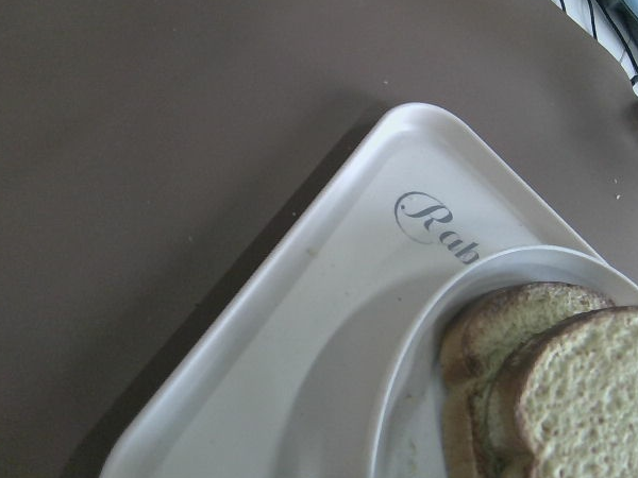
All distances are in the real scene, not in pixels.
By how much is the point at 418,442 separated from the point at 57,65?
0.604 ft

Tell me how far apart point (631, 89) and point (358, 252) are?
0.27 m

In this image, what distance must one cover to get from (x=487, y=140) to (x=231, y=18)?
0.14m

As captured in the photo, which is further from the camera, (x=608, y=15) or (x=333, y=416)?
(x=608, y=15)

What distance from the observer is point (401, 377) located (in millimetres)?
182

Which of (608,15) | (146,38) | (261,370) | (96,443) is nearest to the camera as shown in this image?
(96,443)

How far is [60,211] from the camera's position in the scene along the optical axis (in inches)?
6.26

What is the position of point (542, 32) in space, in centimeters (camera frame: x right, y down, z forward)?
(14.2, -13.2, 31.3)

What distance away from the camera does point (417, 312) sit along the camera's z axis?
20.3 cm

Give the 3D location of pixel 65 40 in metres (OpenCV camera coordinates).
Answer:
(-0.090, -0.071, 0.178)

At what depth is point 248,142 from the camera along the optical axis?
0.20 meters

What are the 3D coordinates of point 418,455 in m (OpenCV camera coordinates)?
(0.035, 0.077, 0.175)

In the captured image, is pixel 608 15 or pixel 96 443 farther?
pixel 608 15

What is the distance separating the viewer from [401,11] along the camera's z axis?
26.2cm

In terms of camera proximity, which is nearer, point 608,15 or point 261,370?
point 261,370

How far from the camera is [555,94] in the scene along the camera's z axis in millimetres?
299

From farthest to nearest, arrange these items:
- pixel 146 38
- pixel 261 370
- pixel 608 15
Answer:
pixel 608 15 > pixel 146 38 > pixel 261 370

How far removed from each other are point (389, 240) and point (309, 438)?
8.5 cm

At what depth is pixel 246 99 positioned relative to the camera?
0.20 meters

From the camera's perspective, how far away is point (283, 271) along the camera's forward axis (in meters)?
0.18

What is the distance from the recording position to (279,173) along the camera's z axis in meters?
0.20

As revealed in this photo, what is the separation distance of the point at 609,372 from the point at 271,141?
151mm

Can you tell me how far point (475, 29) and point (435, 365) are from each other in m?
0.20
